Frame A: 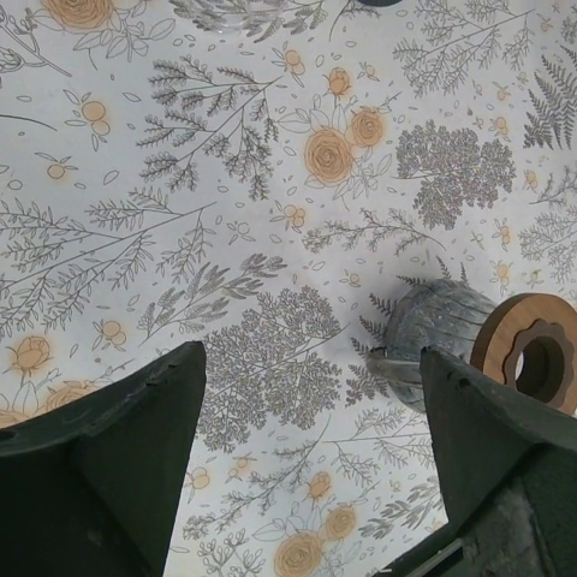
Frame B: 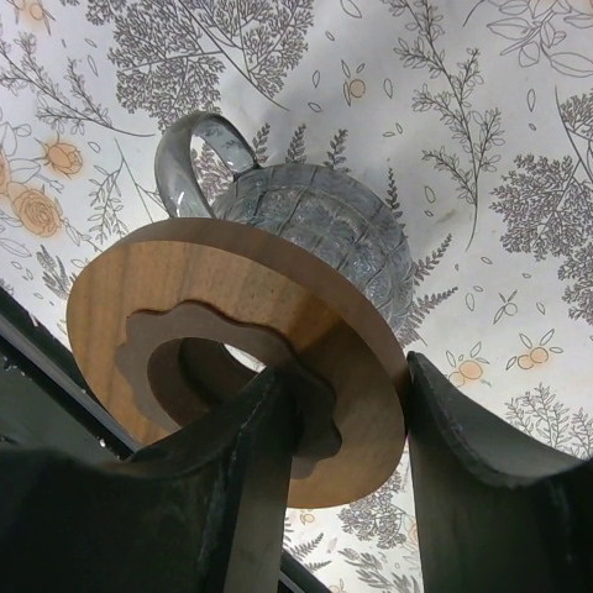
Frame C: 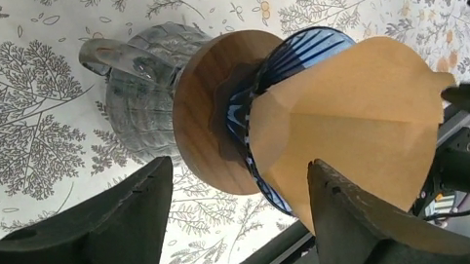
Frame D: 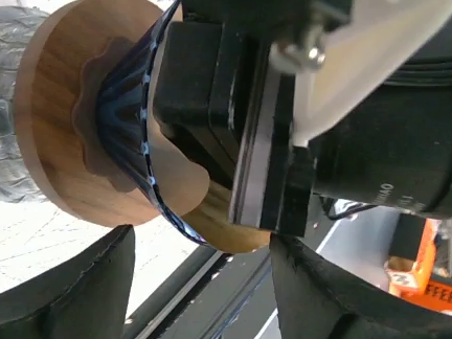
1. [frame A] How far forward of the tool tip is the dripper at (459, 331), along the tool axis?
10.3 cm
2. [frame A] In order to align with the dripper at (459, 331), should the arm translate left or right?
right
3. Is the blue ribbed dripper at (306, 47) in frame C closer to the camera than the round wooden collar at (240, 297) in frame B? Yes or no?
no
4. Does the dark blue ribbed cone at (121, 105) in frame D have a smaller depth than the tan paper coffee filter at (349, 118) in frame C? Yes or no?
yes
